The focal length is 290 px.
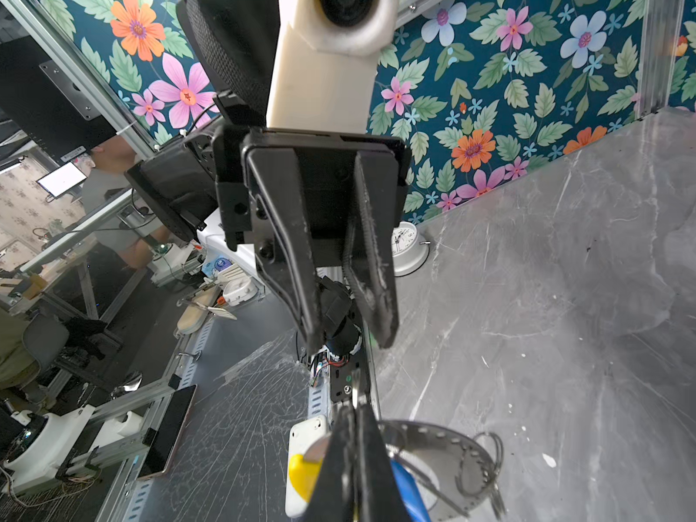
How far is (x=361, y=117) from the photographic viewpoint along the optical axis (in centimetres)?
16.2

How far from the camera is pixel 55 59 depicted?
523mm

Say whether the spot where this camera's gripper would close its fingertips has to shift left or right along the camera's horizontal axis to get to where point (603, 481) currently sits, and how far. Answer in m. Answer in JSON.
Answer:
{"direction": "right", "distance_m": 0.257}

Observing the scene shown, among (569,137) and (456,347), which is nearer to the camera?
(456,347)

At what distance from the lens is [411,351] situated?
1.627 feet

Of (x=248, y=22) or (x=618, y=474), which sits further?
(x=618, y=474)

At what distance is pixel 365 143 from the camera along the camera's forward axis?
15.4 centimetres

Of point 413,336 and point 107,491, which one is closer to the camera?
point 413,336

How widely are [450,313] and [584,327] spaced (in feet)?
0.599

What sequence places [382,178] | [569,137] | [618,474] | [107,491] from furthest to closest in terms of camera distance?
[569,137], [107,491], [618,474], [382,178]

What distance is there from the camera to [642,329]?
36.1cm

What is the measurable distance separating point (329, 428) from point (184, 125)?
2.324 ft

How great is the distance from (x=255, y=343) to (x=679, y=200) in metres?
0.821

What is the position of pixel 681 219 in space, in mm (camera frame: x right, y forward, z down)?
(501, 424, -58)

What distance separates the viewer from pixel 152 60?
0.553 m

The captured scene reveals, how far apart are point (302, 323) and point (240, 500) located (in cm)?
50.5

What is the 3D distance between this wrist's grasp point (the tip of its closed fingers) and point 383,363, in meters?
0.431

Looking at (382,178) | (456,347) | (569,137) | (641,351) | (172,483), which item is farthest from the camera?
(569,137)

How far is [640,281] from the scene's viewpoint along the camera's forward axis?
39.7cm

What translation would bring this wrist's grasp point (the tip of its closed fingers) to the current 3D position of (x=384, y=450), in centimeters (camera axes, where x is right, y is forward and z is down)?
(0.8, -2.0, -0.2)

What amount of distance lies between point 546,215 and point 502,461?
1.355 feet

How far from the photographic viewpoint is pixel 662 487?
0.898 ft

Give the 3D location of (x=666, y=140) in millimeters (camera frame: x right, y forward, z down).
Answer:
(601, 530, -213)

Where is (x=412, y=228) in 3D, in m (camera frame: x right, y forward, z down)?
(0.142, 0.632, -0.067)

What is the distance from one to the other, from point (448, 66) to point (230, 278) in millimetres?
743

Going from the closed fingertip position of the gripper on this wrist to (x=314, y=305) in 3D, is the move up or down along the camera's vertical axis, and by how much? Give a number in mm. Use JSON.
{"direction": "up", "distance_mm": 33}

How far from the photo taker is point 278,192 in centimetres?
11.9
